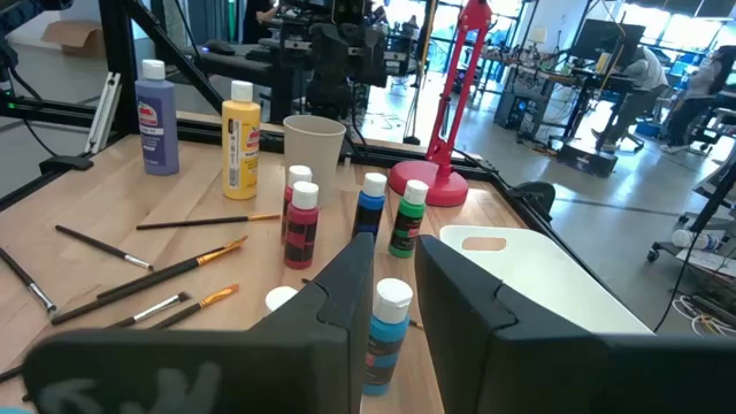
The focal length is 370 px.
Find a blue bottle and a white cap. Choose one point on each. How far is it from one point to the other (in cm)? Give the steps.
Blue bottle: at (154, 87), depth ≈ 50.7 cm
White cap: at (392, 300), depth ≈ 26.1 cm
Gap in the image plane ≈ 38.4 cm
Depth gap = 50.7 − 26.1 = 24.6 cm
Distance = √(gap in the image plane² + depth gap²) = √(38.4² + 24.6²) = 45.6 cm
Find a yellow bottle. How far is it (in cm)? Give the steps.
Pixel: (242, 110)
Edges: (241, 82), (241, 199)
Apparent size = 199 − 82 = 117 px
Actual size ≈ 16.3 cm
Depth = focal length × actual size ÷ apparent size = 370 × 16.3 ÷ 117 = 51.5 cm
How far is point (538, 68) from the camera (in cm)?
473.3
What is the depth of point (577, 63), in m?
4.274
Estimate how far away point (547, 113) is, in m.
4.942
